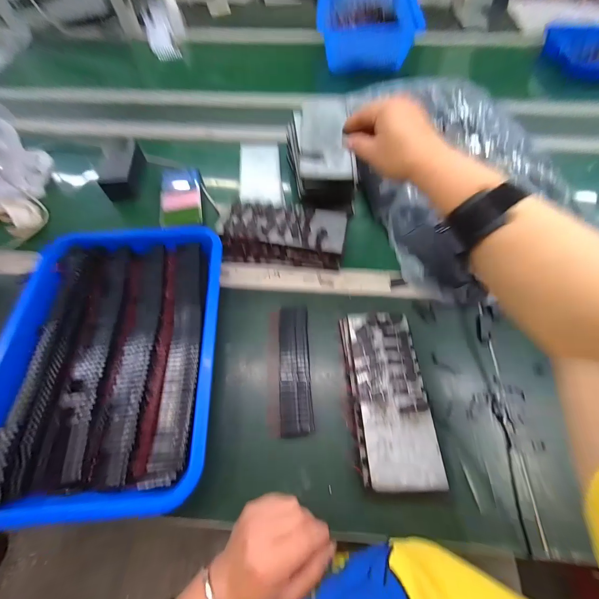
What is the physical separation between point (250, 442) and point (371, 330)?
0.665 feet

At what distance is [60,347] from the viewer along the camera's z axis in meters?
0.368

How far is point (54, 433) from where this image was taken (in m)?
0.335

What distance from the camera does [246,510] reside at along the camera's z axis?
288 millimetres

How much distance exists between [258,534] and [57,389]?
0.294m

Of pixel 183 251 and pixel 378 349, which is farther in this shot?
pixel 183 251

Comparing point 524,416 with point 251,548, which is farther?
point 524,416

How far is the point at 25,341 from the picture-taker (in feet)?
1.204

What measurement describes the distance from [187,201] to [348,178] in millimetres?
306

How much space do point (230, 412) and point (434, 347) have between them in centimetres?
28.6

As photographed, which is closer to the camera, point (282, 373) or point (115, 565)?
point (282, 373)

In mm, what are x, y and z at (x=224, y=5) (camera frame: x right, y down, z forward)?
(-276, -1077, 1044)

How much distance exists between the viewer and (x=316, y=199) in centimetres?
48.1

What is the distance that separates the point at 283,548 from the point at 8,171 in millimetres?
772

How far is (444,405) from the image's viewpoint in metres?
0.365

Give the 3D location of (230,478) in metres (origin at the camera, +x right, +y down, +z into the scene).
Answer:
(-0.076, 0.196, 0.313)

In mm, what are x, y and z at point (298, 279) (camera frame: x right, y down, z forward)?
(-1, -32, 451)

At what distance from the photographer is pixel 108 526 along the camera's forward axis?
3.445ft

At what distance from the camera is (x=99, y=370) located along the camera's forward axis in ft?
1.173

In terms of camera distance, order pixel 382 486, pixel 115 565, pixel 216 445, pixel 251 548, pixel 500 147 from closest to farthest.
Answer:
pixel 251 548 → pixel 382 486 → pixel 216 445 → pixel 500 147 → pixel 115 565

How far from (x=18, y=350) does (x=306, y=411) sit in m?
0.372

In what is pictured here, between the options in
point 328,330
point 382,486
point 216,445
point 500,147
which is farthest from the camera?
point 500,147

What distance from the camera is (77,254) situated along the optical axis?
429mm
